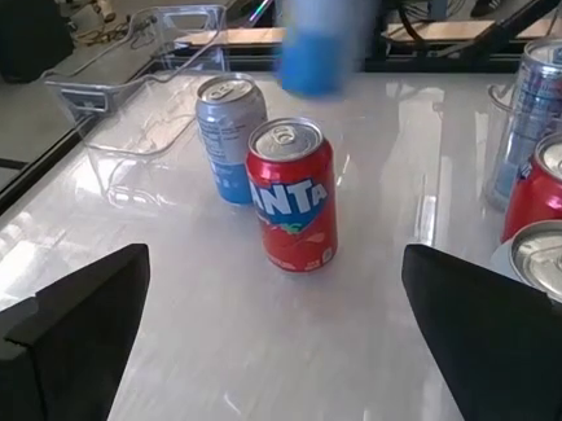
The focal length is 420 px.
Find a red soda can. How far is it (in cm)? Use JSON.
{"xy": [290, 150], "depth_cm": 29.3}
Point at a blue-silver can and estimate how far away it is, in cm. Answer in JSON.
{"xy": [231, 110], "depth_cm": 37.2}
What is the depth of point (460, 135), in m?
0.458
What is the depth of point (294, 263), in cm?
34.5
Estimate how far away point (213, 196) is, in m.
0.458
